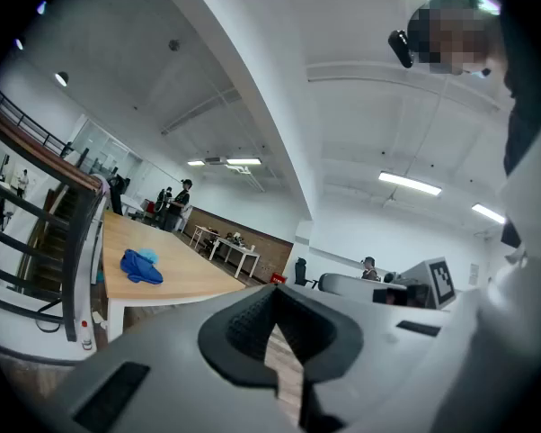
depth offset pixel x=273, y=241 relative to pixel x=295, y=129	2.6m
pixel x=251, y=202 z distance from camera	4.9m
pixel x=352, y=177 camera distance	2.9m
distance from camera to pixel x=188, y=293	0.5m
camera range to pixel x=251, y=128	3.0m
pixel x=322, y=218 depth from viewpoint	3.6m
